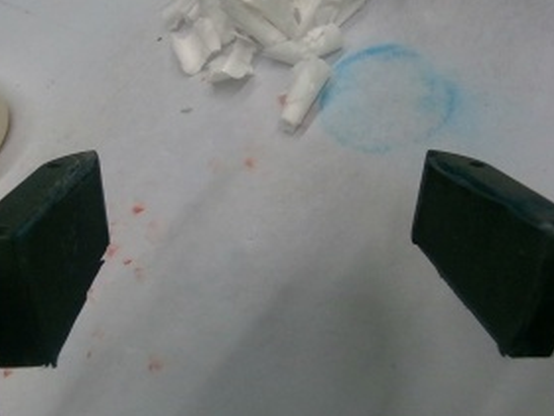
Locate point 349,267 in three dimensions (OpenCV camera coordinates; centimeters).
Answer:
(2.1, 1.7, 12.7)

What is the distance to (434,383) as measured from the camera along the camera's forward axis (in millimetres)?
108

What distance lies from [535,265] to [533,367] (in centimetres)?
4.8

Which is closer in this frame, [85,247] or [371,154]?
[85,247]

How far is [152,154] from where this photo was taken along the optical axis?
0.551 ft

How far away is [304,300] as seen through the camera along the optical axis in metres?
0.125

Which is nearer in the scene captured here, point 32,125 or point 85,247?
point 85,247

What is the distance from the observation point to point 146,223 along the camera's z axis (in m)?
0.152

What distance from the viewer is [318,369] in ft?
0.378

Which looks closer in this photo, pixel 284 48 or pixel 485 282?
pixel 485 282

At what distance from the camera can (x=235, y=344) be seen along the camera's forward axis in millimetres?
124

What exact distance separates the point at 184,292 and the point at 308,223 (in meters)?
0.045

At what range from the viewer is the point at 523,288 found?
0.074 metres

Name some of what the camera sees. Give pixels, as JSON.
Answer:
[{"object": "faint blue ring", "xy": [387, 95]}]

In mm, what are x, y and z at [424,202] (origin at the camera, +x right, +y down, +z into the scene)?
(32, -1, 98)

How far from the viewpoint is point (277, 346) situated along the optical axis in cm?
12.1

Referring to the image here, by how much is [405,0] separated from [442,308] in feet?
0.405

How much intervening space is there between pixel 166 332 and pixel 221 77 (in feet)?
0.341
